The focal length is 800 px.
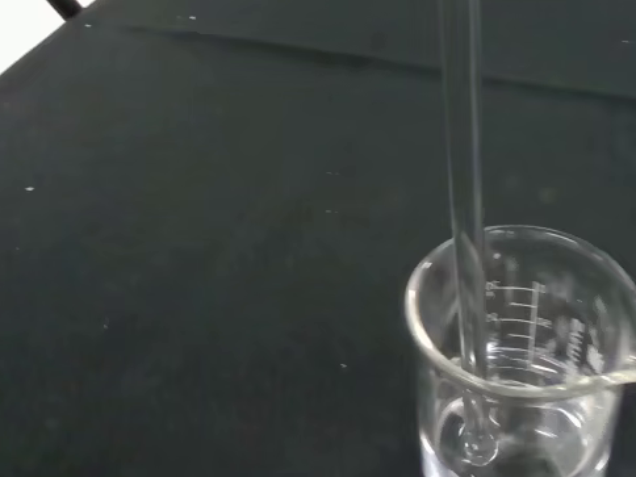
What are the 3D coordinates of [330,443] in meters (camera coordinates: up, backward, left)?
(-0.083, -0.324, -0.005)

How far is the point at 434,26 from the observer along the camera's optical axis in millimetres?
541

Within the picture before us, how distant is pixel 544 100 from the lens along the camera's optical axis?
1.539ft

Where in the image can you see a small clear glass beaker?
(524, 381)

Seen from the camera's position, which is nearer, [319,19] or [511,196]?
[511,196]

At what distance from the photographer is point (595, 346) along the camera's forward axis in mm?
266

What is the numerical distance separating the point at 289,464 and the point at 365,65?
28.7 centimetres

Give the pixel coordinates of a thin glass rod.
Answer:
(460, 171)

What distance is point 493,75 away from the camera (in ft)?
1.616

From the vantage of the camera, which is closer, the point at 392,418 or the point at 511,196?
the point at 392,418

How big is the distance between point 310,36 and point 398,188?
173 mm

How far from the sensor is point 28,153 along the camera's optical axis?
49.3 centimetres

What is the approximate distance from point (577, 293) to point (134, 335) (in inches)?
8.15

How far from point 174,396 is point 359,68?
259mm

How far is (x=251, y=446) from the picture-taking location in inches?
12.88

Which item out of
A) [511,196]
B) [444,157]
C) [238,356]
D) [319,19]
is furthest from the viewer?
[319,19]

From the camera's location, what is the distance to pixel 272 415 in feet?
1.103

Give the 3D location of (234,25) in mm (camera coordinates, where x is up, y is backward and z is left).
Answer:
(151, -574, 59)

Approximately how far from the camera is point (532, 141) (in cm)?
44.4
